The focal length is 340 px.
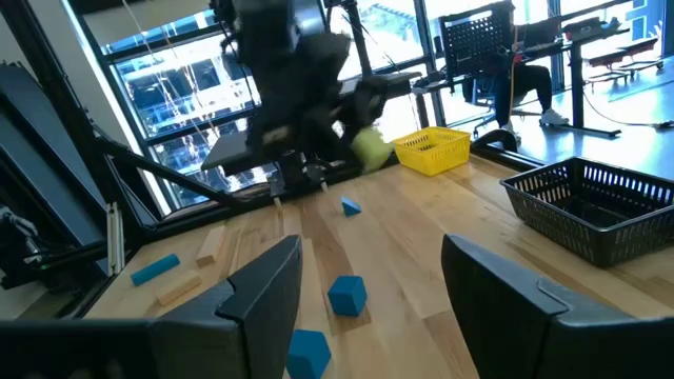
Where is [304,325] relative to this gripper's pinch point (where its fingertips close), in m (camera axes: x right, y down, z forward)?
(-0.052, 0.126, 0.256)

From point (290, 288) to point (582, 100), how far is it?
3.977 meters

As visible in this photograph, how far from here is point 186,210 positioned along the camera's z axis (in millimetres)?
812

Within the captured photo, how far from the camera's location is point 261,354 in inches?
2.74

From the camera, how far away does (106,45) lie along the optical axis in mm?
2921

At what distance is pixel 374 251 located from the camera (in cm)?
46.7

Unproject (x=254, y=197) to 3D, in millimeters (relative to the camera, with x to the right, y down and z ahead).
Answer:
(-197, 14, 752)

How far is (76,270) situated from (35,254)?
0.272 feet

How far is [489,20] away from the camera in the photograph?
8.983ft

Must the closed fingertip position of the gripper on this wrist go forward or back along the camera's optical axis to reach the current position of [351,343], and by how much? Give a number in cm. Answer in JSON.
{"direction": "forward", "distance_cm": 21.5}

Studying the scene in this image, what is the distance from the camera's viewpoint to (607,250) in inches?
12.32

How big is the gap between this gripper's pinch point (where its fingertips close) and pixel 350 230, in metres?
0.435

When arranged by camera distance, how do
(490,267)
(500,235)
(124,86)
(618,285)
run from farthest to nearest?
(124,86) → (500,235) → (618,285) → (490,267)

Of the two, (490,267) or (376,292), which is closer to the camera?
(490,267)

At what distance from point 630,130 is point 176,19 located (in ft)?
12.935

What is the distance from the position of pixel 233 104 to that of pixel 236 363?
342.6 centimetres

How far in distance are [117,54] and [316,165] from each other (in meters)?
3.110

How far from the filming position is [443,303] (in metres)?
0.341

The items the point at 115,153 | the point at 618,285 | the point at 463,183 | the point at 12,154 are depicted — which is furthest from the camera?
the point at 12,154

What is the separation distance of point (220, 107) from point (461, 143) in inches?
117.26

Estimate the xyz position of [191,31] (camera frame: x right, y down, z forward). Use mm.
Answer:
(-1350, -1411, 2992)

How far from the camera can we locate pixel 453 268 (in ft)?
0.311

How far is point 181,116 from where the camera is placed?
3.177m

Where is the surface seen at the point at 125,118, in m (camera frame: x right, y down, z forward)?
(-1.956, -0.649, 3.036)

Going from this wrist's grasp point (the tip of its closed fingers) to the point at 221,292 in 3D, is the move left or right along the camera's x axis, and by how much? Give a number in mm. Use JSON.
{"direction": "left", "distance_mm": 35}

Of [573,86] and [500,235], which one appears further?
[573,86]

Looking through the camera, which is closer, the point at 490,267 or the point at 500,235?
the point at 490,267
